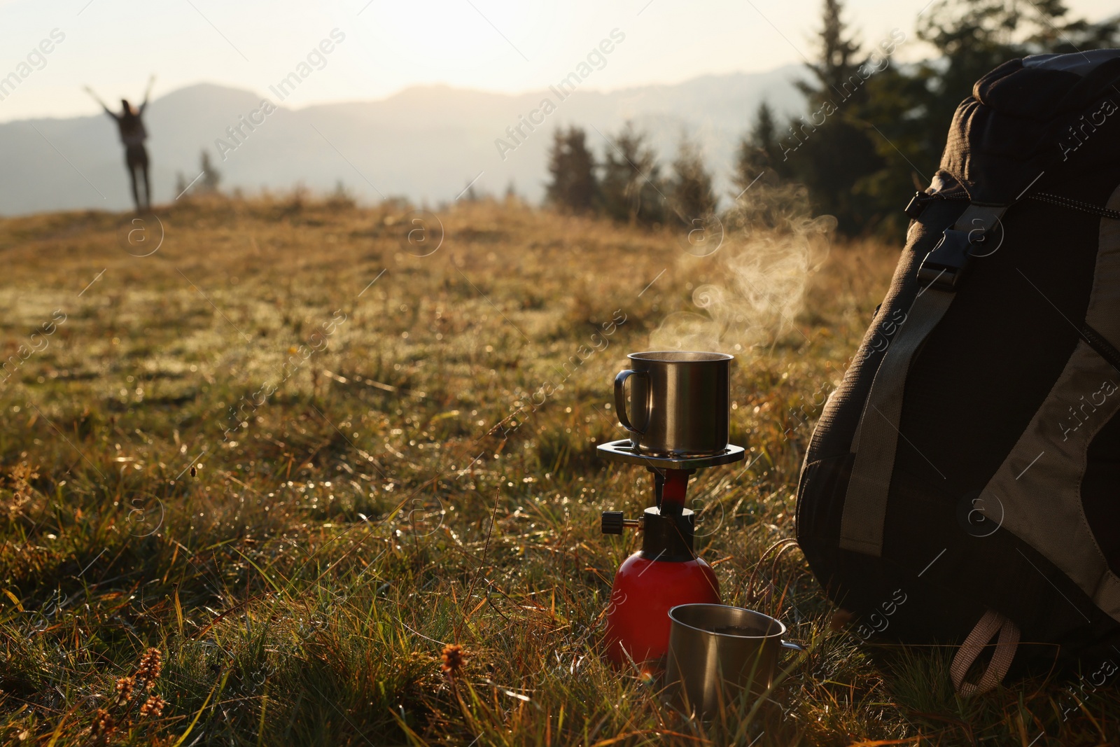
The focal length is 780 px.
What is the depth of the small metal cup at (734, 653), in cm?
159.9
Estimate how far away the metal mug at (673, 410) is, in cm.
192.9
